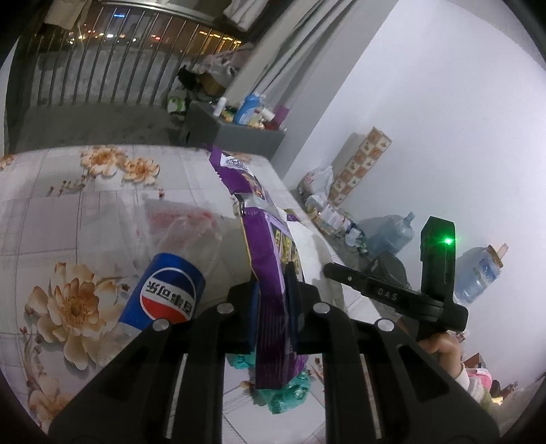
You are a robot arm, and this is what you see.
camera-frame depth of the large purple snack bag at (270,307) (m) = 0.1
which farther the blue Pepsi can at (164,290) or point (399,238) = point (399,238)
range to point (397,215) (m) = 1.4
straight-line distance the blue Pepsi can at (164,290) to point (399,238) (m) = 1.6
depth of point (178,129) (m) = 1.6
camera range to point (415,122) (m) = 1.3
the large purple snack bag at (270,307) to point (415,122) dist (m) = 1.8
